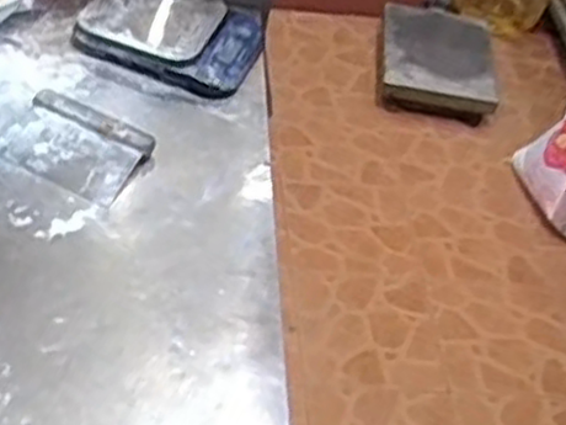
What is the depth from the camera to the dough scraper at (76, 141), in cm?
92.6
